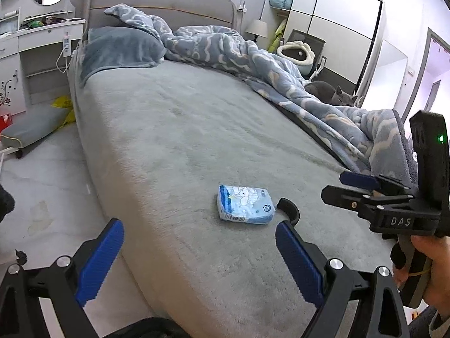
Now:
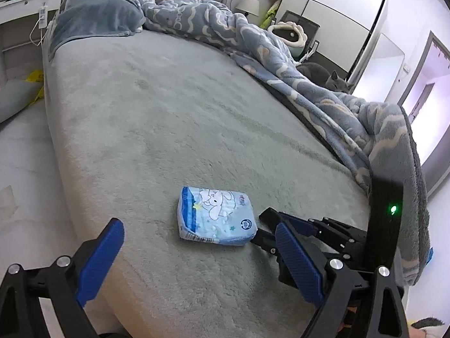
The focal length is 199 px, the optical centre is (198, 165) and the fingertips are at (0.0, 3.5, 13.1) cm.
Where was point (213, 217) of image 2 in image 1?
[243, 204]
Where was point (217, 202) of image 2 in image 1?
[245, 194]
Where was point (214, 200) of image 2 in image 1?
[243, 193]
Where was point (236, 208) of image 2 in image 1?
[259, 198]
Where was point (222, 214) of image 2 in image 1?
[249, 202]
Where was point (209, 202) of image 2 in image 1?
[239, 194]
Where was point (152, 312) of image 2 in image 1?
[200, 277]
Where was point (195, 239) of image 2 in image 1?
[231, 219]
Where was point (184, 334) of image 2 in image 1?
[224, 292]
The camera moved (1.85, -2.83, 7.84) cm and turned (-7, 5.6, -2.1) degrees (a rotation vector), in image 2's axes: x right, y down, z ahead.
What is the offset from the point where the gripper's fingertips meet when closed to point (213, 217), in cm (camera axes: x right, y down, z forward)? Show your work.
In image 1: (243, 204)
Lens distortion: small
With the camera's turn undone = (243, 204) rotated by (7, -5.6, 2.1) degrees = (221, 180)
Parallax in y = 180 - 217 = -37 px
Pixels from centre = 180 - 165 = 15 px
Depth = (focal length * move down - pixels from centre * move ahead) / parallax = (199 * (-2.83) - 15 * 7.84) / (-37) = (-563.17 - 117.6) / (-37) = -680.77 / (-37) = 18.4 cm
Right of the camera = (x - centre x) * depth / focal length = (213 - 198) * 18.4 / 199 = 1.4 cm
Down from the camera = (y - centre y) * depth / focal length = (217 - 165) * 18.4 / 199 = 4.8 cm
Offset = (right, down, depth) - fingertips = (1.4, 4.8, 18.4) - (0.0, 3.5, 13.1) = (1.4, 1.3, 5.3) cm
Would the fingertips close on that exact spot? no
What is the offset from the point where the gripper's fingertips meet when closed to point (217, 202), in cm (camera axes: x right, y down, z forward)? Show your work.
In image 1: (245, 194)
Lens distortion: small
With the camera's turn undone = (245, 194) rotated by (7, -5.6, 2.1) degrees = (224, 170)
Parallax in y = 170 - 202 = -32 px
Pixels from centre = 170 - 165 = 5 px
Depth = (focal length * move down - pixels from centre * move ahead) / parallax = (199 * (-2.83) - 5 * 7.84) / (-32) = (-563.17 - 39.2) / (-32) = -602.37 / (-32) = 18.8 cm
Right of the camera = (x - centre x) * depth / focal length = (217 - 198) * 18.8 / 199 = 1.8 cm
Down from the camera = (y - centre y) * depth / focal length = (202 - 165) * 18.8 / 199 = 3.5 cm
Offset = (right, down, depth) - fingertips = (1.8, 3.5, 18.8) - (0.0, 3.5, 13.1) = (1.8, 0.0, 5.7) cm
Would the fingertips close on that exact spot? no
